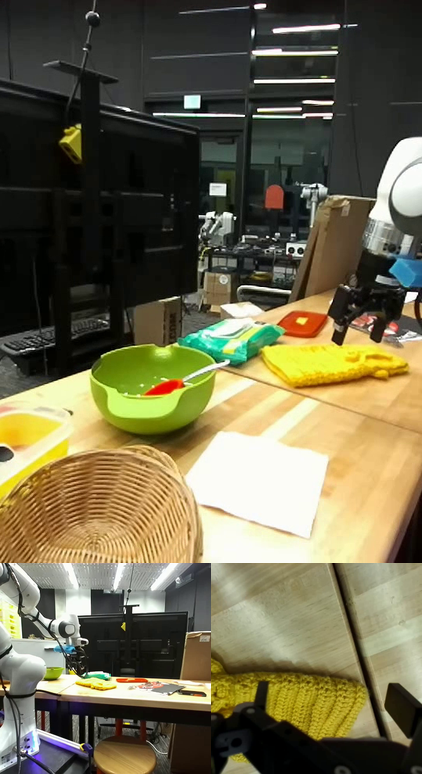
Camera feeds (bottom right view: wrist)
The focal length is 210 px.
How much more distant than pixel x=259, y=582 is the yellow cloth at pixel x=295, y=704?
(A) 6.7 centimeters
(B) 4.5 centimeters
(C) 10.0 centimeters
A
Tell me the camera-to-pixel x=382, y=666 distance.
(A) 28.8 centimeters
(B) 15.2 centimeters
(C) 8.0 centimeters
A
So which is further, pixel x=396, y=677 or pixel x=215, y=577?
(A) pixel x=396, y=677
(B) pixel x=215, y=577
A
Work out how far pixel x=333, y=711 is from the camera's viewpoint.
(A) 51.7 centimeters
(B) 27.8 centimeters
B
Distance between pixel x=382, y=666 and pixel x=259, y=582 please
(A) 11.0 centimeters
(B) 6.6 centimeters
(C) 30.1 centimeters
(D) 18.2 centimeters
D
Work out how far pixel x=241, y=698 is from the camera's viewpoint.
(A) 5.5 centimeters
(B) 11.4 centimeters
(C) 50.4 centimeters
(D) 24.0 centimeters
D
